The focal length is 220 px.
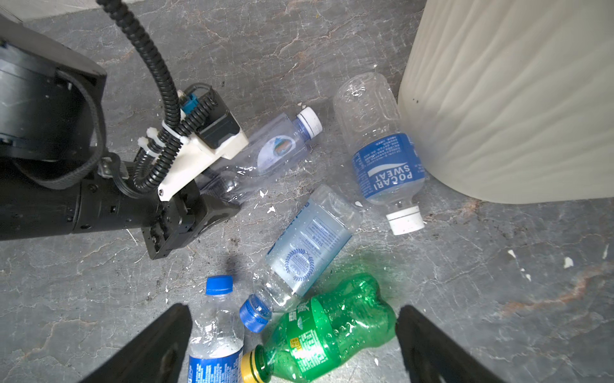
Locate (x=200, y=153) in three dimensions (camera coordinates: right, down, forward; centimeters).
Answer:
(-7.9, -3.0, 18.3)

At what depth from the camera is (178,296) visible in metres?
0.292

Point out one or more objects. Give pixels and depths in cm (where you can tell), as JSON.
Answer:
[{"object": "green yellow-capped bottle", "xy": [332, 328], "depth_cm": 19.7}, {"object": "Pocari Sweat bottle", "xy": [385, 159], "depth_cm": 20.5}, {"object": "white-capped clear bottle", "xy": [276, 149]}, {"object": "bin", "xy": [515, 99], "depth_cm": 11.6}]

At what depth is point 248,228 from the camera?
288mm

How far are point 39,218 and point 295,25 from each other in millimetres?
355

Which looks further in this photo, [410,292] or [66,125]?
[410,292]

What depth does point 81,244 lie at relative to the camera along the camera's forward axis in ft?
1.111

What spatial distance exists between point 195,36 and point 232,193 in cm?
27.2

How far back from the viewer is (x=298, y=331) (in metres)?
0.202

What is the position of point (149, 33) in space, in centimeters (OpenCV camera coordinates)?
(-25.8, -26.8, 38.5)

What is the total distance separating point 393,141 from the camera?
20.6 centimetres

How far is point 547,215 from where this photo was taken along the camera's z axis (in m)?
0.224

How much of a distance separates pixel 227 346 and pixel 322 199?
0.575 ft

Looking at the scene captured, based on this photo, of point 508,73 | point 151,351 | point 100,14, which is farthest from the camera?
point 100,14

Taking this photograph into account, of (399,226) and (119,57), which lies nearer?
(399,226)

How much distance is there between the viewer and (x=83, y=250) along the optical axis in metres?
0.336

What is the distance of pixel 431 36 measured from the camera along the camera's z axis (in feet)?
0.519

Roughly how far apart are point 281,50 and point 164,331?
0.350m
